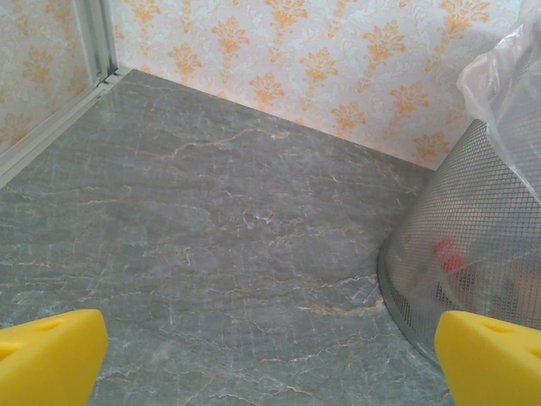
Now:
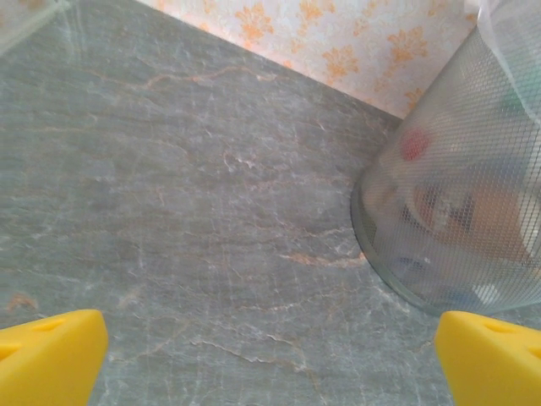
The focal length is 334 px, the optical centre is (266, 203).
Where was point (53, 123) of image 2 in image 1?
[95, 196]
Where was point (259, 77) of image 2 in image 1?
[273, 136]
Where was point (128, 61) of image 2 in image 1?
[157, 134]
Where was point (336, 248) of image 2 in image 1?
[352, 297]
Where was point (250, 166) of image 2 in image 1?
[267, 222]
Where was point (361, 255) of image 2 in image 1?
[377, 302]
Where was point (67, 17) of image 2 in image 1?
[106, 100]
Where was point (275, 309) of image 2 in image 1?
[295, 360]
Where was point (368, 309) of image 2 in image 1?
[387, 358]
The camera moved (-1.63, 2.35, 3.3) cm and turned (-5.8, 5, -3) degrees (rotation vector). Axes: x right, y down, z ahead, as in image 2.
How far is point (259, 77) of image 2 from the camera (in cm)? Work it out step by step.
Match in image 1: (273, 136)
Lens distortion: small
Without the rotation = (273, 136) rotated by (5.8, -5, 3) degrees = (248, 100)
Shift in y = 100 − 77 = 23 px
Pixels from centre = 100 − 203 = -103 px
Depth = (focal length × move down − pixels from centre × move ahead) / shift = (334 × 2.35 − (-103) × 3.3) / 23 = (784.9 − (-339.9)) / 23 = 1124.8 / 23 = 48.9 cm
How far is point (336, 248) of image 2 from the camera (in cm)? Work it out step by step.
Match in image 1: (352, 297)
Lens distortion: small
Without the rotation = (352, 297) rotated by (5.8, -5, 3) degrees = (316, 264)
Shift in x = 316 − 336 = -20 px
Pixels from centre = 316 − 266 = 50 px
Depth = (focal length × move right − pixels from centre × move ahead) / shift = (334 × (-1.63) − 50 × 3.3) / (-20) = (-544.42 − 165) / (-20) = -709.42 / (-20) = 35.5 cm
